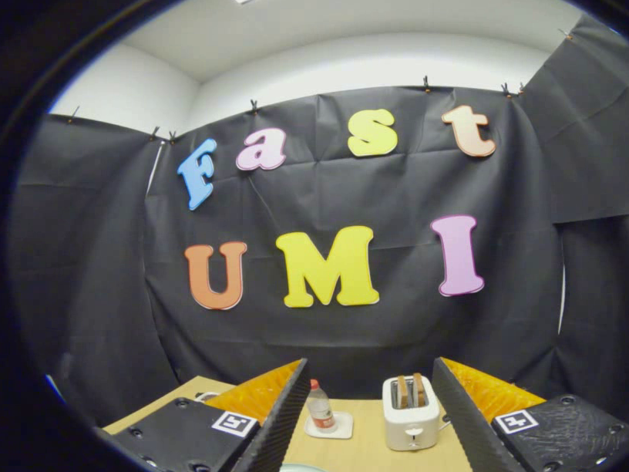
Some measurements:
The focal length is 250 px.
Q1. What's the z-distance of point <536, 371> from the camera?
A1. The depth is 50 cm.

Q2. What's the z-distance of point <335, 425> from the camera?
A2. The depth is 49 cm.

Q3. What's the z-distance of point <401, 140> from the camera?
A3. The depth is 89 cm.

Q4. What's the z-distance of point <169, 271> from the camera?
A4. The depth is 106 cm.

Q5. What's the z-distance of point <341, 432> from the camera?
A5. The depth is 47 cm.

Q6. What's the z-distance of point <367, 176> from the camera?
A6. The depth is 89 cm.

